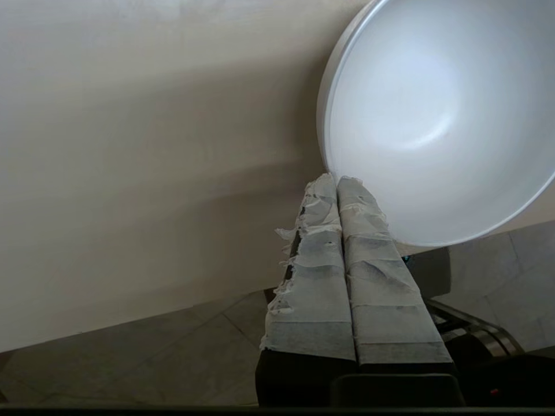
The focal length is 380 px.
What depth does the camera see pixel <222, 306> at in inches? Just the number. 52.8
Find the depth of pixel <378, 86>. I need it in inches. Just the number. 7.2
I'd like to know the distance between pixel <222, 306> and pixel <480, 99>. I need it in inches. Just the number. 49.7
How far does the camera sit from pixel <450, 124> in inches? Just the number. 7.6
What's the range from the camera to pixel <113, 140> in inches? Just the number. 7.6
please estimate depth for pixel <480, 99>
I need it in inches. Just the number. 7.2
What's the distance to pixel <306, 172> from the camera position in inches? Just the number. 8.5
